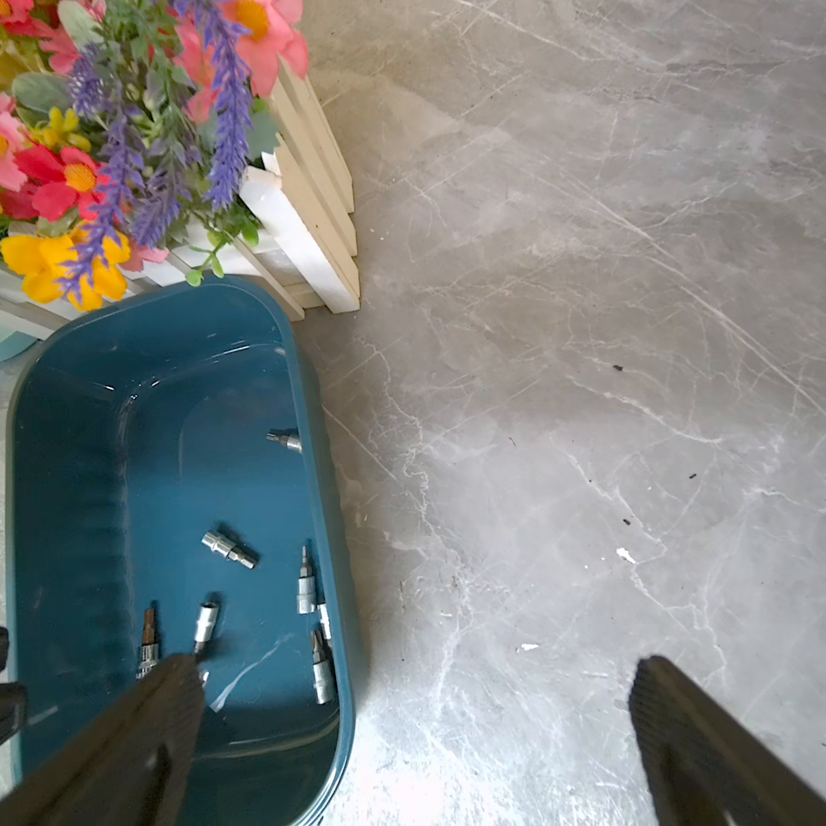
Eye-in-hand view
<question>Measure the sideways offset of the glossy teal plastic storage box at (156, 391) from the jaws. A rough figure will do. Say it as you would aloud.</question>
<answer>left one hundred sixty-nine millimetres</answer>
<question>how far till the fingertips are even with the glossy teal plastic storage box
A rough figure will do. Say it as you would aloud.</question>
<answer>two hundred eighteen millimetres</answer>
